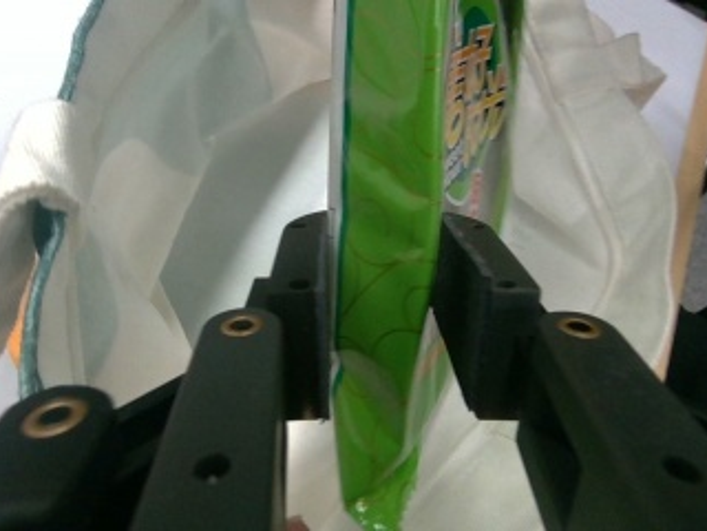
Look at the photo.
Q1. distance from camera to pixel x=202, y=381?
A1. The range from the camera to pixel x=202, y=381 is 2.5 inches.

Q2. which is deeper the bag at x=160, y=167 or the edge-on packet at x=389, y=222
A2. As for the bag at x=160, y=167 and the edge-on packet at x=389, y=222, the farther away is the bag.

Q3. the depth at pixel x=451, y=275?
A3. The picture puts pixel x=451, y=275 at a depth of 3.7 inches.

